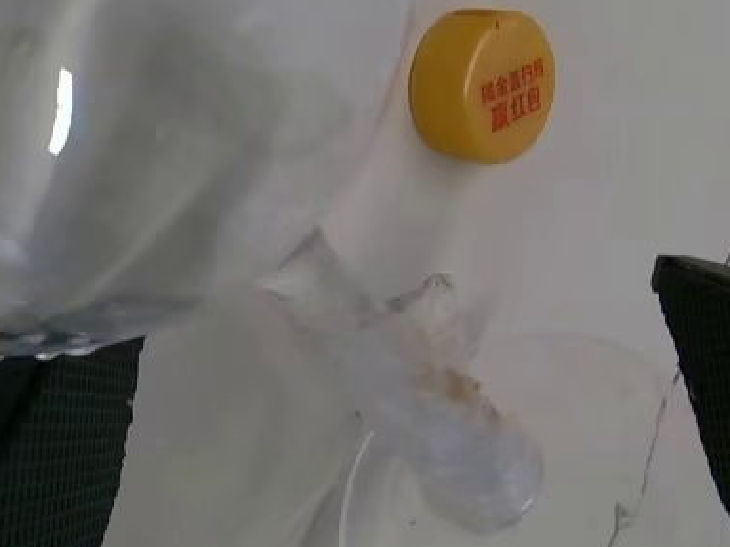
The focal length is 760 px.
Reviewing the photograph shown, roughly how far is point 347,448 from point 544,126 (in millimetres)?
83

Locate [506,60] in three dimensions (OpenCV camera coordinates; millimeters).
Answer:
(29, -43, 150)

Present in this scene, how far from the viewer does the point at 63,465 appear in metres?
0.072

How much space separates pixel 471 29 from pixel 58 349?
0.103m

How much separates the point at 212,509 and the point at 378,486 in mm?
49

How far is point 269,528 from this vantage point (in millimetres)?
154

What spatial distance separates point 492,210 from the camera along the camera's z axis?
0.176m

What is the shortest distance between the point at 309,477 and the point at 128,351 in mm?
77

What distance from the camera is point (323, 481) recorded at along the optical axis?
0.529ft

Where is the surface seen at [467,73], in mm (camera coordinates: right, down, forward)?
(20, -38, 141)

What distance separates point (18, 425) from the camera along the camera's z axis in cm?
6.4

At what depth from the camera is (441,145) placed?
15.3cm

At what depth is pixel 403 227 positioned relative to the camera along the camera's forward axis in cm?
15.5

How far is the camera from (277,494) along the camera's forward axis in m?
0.151

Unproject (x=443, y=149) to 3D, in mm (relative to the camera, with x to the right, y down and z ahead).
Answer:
(16, -26, 154)

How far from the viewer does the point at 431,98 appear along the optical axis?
0.476 ft
